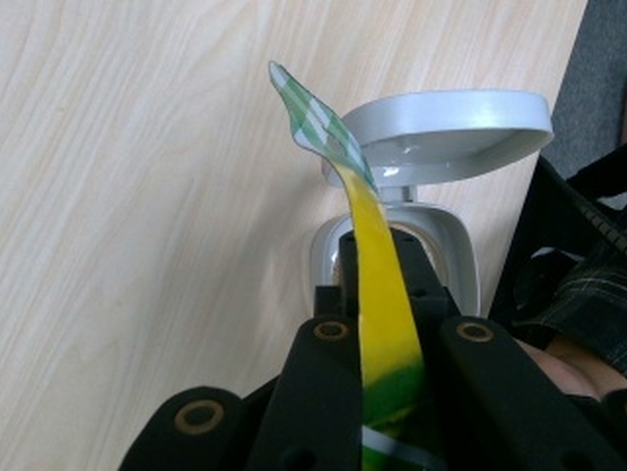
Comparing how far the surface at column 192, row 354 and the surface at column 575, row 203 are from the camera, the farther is the surface at column 575, row 203.
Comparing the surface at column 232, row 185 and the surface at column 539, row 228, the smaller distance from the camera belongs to the surface at column 232, row 185.
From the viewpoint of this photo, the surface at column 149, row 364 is 27.5 centimeters away.
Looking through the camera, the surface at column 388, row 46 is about 30.5 centimeters away.
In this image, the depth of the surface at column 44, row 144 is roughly 27.3 centimeters.
